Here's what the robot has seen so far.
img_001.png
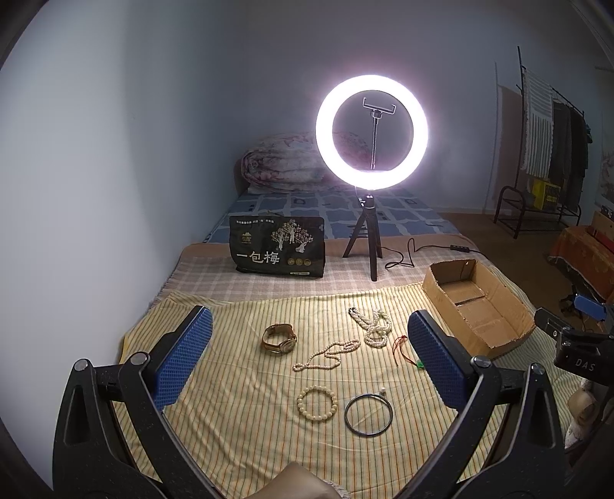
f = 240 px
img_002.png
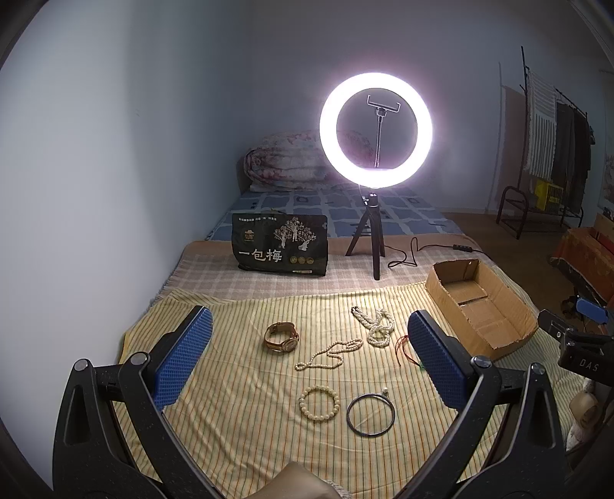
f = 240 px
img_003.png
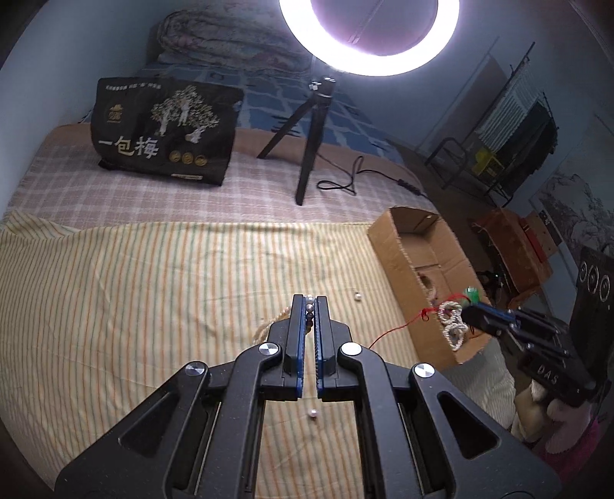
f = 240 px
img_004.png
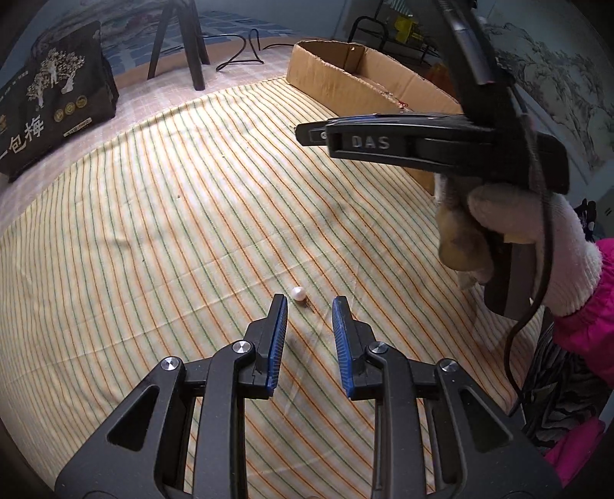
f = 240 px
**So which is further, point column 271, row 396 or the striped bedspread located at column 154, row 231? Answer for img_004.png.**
striped bedspread located at column 154, row 231

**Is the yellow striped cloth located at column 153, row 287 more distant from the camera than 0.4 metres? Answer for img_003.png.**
No

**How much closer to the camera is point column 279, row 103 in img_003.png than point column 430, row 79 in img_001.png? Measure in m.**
0.714

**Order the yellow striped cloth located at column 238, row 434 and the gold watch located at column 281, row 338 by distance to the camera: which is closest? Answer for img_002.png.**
yellow striped cloth

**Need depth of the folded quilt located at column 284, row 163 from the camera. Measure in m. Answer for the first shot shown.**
1.223

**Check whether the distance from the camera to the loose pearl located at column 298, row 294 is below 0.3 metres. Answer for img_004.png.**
Yes

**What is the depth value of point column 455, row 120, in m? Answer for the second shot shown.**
1.525

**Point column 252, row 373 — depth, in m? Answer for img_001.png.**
0.341

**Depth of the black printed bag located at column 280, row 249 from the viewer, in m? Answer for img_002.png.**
0.567

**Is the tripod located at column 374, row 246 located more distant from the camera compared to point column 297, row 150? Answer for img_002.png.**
No

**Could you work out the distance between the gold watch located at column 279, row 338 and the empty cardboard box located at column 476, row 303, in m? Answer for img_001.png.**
0.449

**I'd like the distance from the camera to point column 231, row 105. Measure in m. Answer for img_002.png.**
1.040

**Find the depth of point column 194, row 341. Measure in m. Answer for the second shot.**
0.090

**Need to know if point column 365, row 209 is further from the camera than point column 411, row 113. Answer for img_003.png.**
No

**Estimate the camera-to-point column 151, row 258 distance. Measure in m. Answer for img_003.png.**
0.227

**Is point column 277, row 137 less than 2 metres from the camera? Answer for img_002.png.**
Yes

